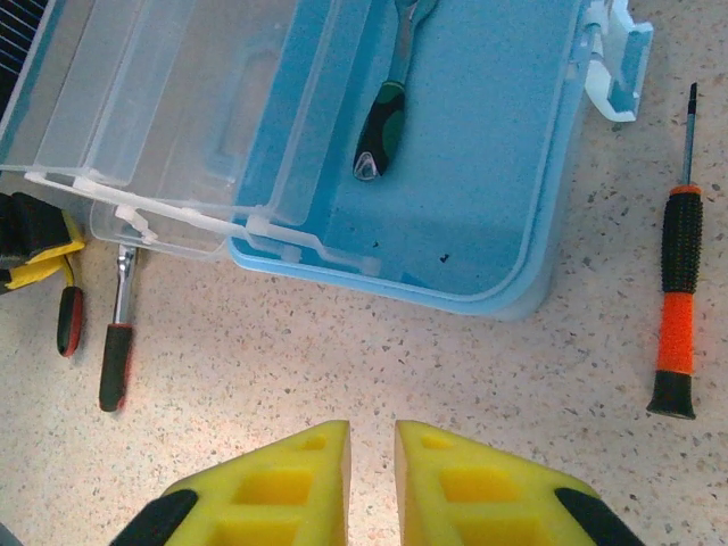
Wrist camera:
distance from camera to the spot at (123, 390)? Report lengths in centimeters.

Close to 34.8 cm.

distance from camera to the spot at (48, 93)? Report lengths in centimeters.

Close to 57.3 cm.

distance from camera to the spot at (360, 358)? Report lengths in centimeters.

Close to 25.3 cm.

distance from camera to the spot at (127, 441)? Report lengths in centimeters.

Close to 33.3 cm.

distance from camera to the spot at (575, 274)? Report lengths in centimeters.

Close to 20.8 cm.

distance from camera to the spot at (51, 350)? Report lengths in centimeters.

Close to 41.7 cm.

